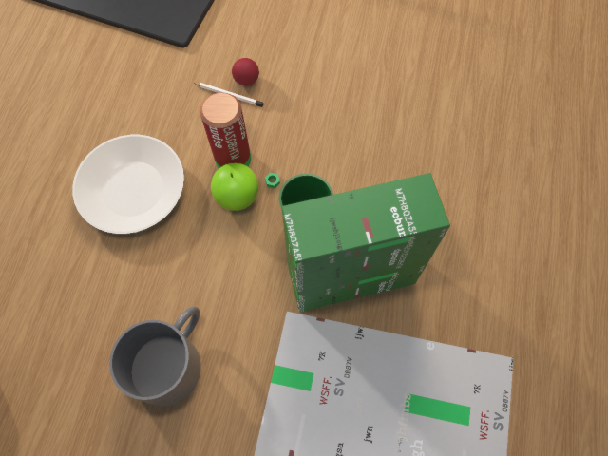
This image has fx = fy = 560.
How far is the plate at pixel (127, 183) away from the can at pixel (225, 129)?
a) 105.9 centimetres
b) 19.9 centimetres
c) 60.7 centimetres
d) 34.8 centimetres
Answer: b) 19.9 centimetres
How far apart are the ball at pixel (245, 71) and the pencil at pixel (238, 96) in real space, point to point?
a) 7.2 centimetres
b) 4.0 centimetres
Answer: b) 4.0 centimetres
Tell me which of the can at pixel (225, 129) and the point at (5, 161) sits nearer to the lens.
a) the point at (5, 161)
b) the can at pixel (225, 129)
Answer: b) the can at pixel (225, 129)
Guess how far the ball at pixel (245, 71) is from the lens.
a) 53.2 centimetres
b) 84.7 centimetres
Answer: b) 84.7 centimetres
Which is closer to the camera if you compare the plate at pixel (127, 183) and the point at (289, 232)?
a) the plate at pixel (127, 183)
b) the point at (289, 232)
Answer: b) the point at (289, 232)
What depth would a depth sensor at the camera report for the pencil at pixel (238, 96)?
a) 49.0 centimetres
b) 86.6 centimetres
Answer: b) 86.6 centimetres
What's the camera depth reading for the point at (506, 377)?
a) 37.5 centimetres
b) 70.9 centimetres
Answer: b) 70.9 centimetres
how about the point at (327, 149), is it farther than 40 centimetres from the camera
a) No
b) Yes
Answer: b) Yes
